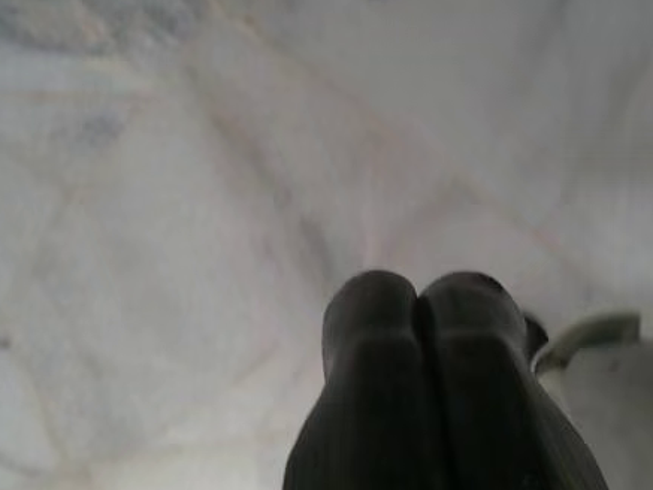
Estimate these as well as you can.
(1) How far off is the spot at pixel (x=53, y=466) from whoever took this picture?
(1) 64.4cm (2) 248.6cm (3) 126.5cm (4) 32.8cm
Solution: (1) 64.4cm
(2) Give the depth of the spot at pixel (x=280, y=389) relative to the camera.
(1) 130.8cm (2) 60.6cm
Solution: (2) 60.6cm
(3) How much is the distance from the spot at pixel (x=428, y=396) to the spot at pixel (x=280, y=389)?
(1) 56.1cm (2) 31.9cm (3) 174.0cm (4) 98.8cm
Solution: (1) 56.1cm
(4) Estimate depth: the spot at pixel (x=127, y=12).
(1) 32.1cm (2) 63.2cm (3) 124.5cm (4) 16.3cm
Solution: (2) 63.2cm
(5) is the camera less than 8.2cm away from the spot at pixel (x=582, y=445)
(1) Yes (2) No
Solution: (1) Yes
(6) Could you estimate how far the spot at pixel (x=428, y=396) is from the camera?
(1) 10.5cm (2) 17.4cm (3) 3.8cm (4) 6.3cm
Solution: (4) 6.3cm
